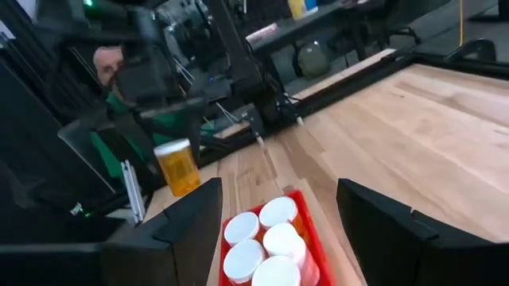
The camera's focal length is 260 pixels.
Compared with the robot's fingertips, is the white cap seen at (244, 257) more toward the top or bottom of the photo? The white cap seen at (244, 257) is closer to the bottom edge than the robot's fingertips.
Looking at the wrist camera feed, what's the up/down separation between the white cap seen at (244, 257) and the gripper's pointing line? A correction of 0.147m down.
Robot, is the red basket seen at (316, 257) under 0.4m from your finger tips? Yes
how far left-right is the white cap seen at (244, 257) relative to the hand Best guess: 0.026m to the left.
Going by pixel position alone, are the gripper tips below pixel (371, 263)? No.
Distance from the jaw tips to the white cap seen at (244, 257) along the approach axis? The white cap seen at (244, 257) is 0.110m ahead.
